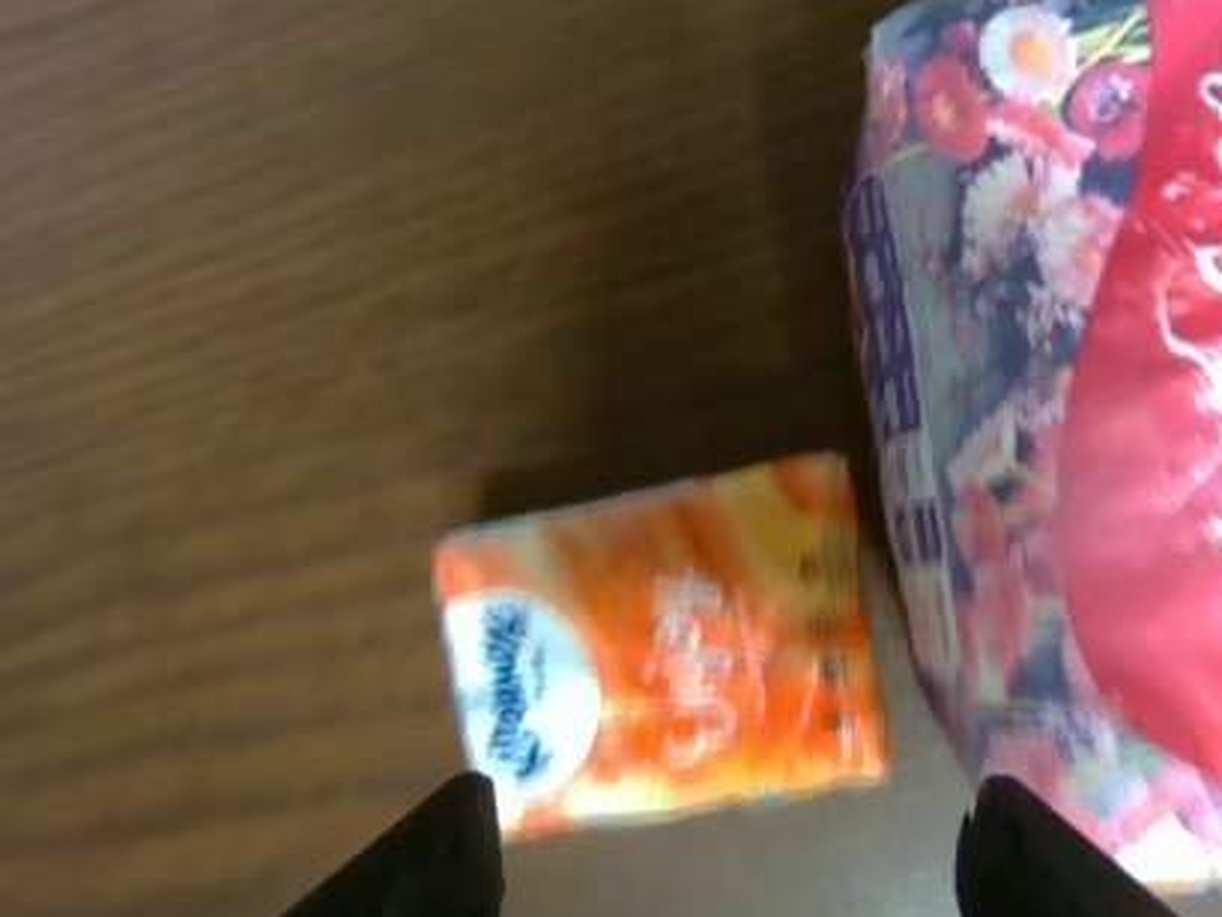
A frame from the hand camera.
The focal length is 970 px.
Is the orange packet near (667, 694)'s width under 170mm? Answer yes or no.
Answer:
Yes
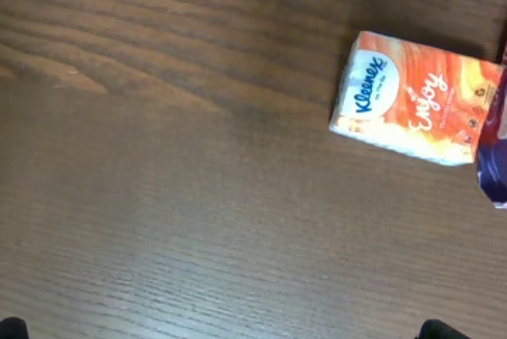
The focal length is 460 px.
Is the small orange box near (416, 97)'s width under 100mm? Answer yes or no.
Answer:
Yes
